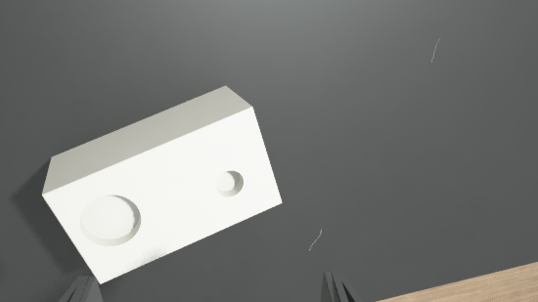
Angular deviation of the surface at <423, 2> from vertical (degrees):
90
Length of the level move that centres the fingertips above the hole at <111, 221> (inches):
1.3
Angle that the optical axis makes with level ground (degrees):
61
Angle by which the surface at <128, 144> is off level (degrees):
90
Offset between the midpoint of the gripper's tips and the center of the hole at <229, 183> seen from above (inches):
1.2
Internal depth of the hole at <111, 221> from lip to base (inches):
0.3
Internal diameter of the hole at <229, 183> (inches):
0.6
